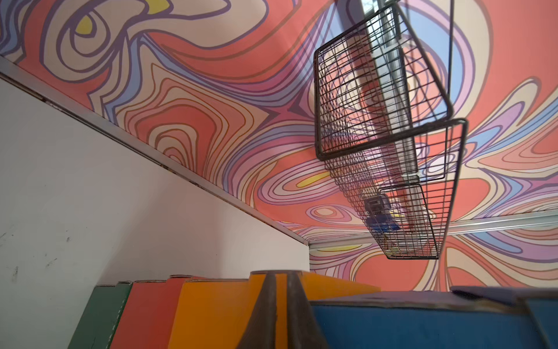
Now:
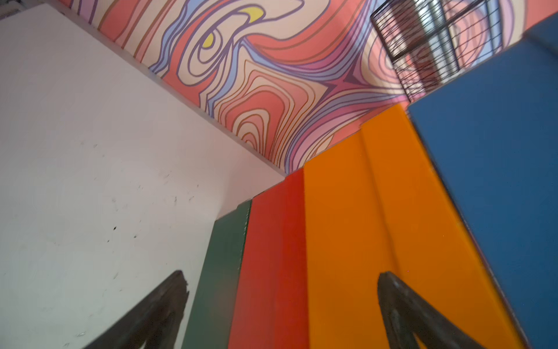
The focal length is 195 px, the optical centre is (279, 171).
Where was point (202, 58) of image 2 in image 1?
[81, 49]
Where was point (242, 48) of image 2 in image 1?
[144, 47]
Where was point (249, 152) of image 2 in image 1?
[172, 173]
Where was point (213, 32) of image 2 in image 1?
[89, 15]
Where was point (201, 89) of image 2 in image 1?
[89, 88]
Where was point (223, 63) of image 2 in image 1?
[118, 61]
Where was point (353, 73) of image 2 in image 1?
[299, 104]
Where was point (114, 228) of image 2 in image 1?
out of view
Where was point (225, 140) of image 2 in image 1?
[133, 158]
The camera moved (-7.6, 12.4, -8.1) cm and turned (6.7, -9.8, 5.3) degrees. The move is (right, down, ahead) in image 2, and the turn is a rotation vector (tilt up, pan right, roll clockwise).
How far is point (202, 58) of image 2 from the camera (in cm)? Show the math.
In image 1: (81, 49)
Lens distortion: small, but non-square pixels can throw off triangulation
Depth ≈ 41.7 cm
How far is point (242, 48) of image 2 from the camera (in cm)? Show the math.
In image 1: (144, 47)
Lens distortion: small, but non-square pixels can throw off triangulation
Depth ≈ 40.0 cm
